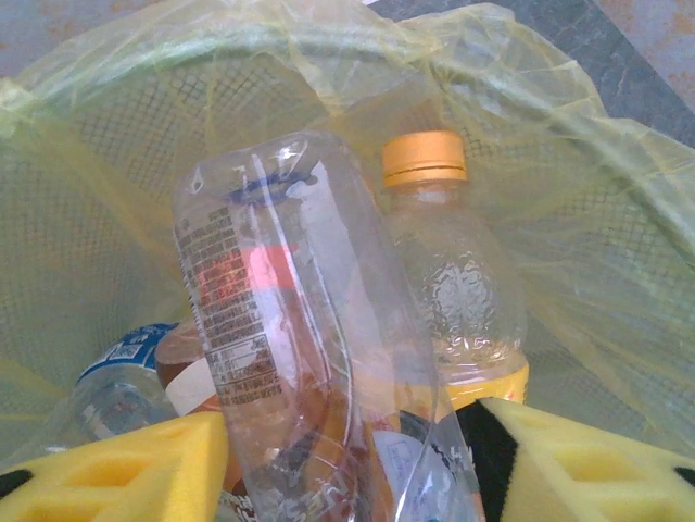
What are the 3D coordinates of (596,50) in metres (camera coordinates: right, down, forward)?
(0.318, -0.264, 0.528)

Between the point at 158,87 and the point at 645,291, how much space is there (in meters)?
0.169

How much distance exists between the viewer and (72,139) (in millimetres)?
124

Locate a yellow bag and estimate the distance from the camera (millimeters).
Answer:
[565, 218], 152 millimeters

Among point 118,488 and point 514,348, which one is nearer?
point 118,488

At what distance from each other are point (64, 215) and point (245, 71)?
77 mm

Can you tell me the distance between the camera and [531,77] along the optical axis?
12.6 cm

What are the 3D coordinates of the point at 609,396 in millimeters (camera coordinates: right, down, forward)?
(106, 53, 168)

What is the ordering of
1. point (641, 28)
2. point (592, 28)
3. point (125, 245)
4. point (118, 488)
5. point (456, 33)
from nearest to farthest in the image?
point (118, 488) → point (456, 33) → point (125, 245) → point (592, 28) → point (641, 28)

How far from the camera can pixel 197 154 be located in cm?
16.0

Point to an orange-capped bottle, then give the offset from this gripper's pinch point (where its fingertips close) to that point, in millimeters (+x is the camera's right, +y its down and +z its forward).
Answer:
(450, 294), offset (34, -24, 46)

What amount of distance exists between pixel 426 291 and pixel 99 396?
146 millimetres

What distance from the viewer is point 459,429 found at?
0.130m

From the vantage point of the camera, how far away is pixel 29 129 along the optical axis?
0.115m

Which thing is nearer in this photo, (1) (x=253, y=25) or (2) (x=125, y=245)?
(1) (x=253, y=25)

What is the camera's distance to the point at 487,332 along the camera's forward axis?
0.465ft

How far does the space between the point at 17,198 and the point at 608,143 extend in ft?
0.569

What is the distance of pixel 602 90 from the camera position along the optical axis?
0.511 meters

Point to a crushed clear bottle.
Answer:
(294, 326)

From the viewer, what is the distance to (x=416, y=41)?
12.6 cm
